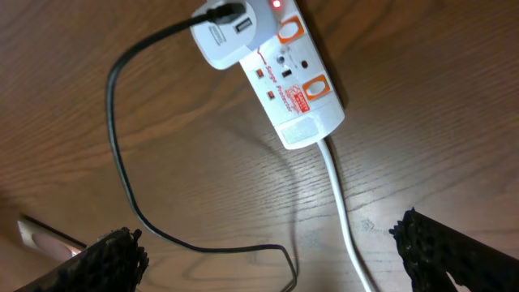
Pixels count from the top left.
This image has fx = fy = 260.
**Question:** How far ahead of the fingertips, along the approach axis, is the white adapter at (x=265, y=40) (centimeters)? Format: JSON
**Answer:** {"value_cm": 14.9}

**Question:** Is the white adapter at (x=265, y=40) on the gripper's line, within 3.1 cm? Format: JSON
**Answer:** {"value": false}

